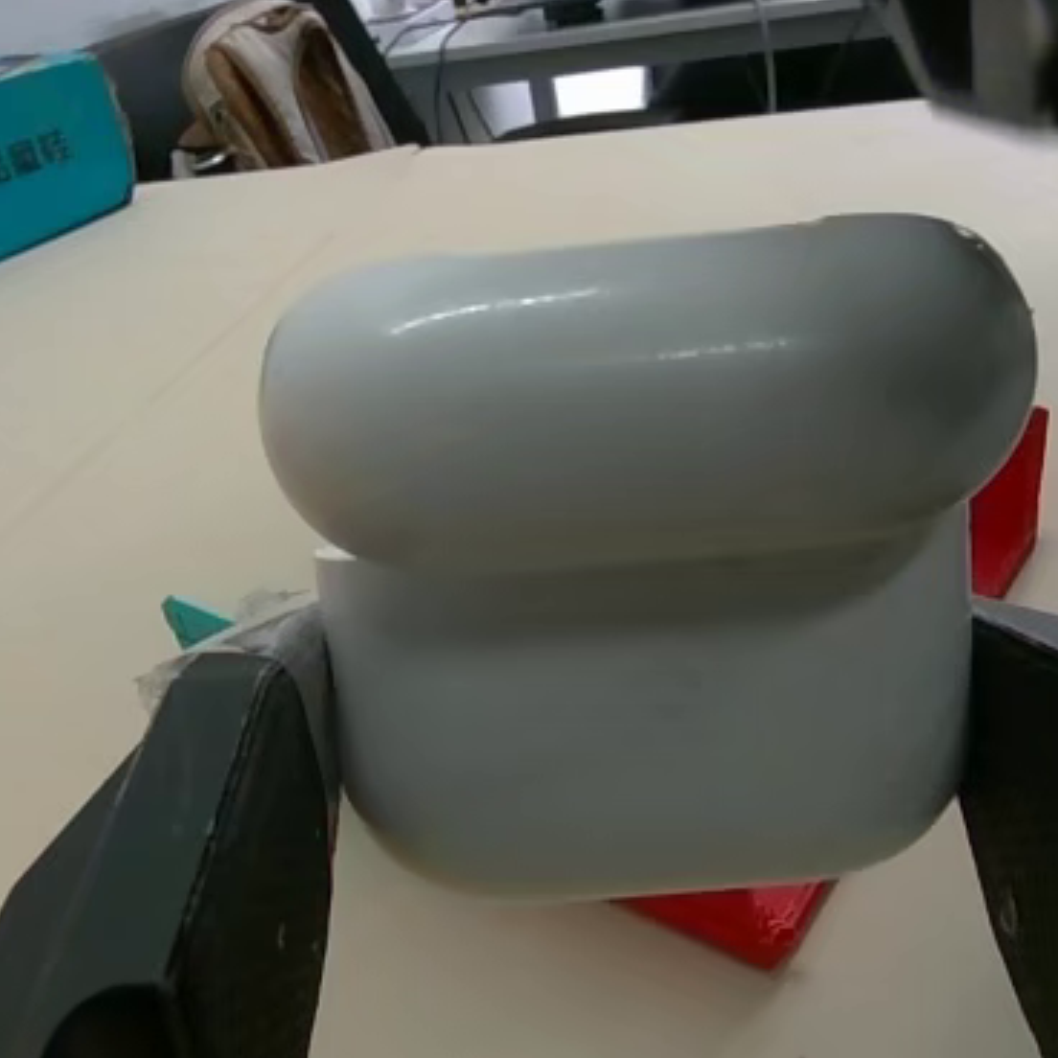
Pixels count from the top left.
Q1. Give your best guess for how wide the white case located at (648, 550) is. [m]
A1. Approx. 0.049 metres

